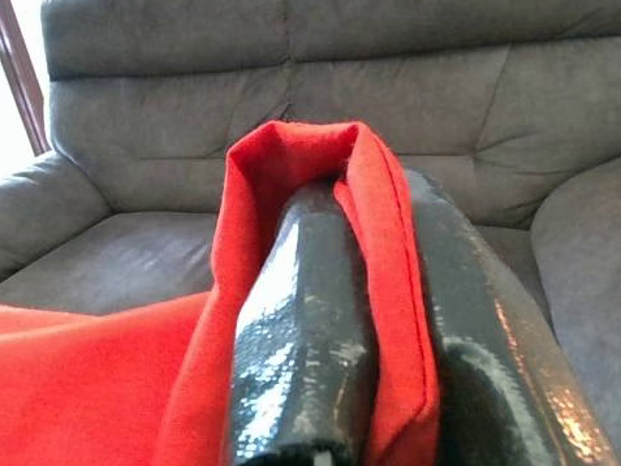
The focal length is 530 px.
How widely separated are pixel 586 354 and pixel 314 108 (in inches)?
25.72

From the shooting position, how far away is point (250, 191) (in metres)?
0.087

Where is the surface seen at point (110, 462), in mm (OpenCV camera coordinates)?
(-30, 34, 78)

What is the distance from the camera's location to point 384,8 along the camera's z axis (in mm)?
917

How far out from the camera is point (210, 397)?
0.068 metres

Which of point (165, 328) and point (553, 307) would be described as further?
point (553, 307)

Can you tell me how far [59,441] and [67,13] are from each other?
4.360 ft

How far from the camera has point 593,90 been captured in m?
0.872

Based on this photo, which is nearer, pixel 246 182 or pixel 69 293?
pixel 246 182

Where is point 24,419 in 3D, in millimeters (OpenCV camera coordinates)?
(-46, 30, 84)

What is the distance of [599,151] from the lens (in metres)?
0.886

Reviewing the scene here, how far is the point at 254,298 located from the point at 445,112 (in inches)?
36.98

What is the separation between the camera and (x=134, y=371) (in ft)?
0.275

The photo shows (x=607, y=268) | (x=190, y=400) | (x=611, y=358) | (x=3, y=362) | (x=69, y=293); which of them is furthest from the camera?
(x=69, y=293)

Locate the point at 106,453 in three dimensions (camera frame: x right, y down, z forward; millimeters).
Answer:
(-31, 33, 79)

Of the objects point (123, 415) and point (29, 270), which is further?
point (29, 270)

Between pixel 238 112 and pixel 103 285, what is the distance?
447 millimetres

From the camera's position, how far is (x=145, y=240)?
1026 mm

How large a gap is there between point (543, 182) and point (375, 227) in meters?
0.935

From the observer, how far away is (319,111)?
102.7 cm

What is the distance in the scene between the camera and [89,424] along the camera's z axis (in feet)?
0.269

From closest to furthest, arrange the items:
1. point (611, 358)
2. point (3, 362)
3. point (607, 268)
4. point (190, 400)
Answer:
point (190, 400)
point (3, 362)
point (611, 358)
point (607, 268)
